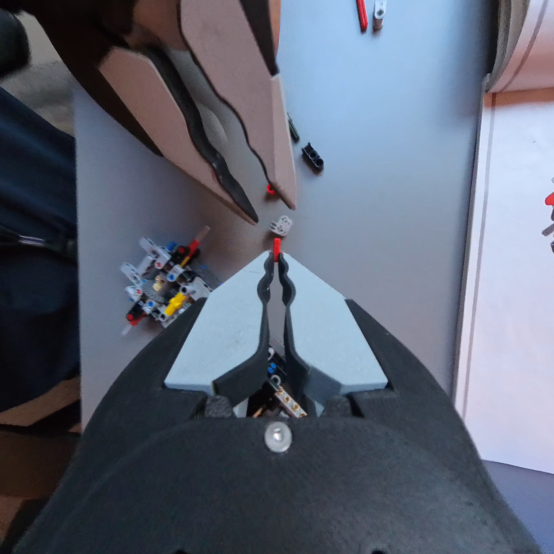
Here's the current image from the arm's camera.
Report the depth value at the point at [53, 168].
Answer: about 0.23 m
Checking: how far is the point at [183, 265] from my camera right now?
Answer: about 0.21 m
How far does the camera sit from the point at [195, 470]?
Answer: about 0.04 m
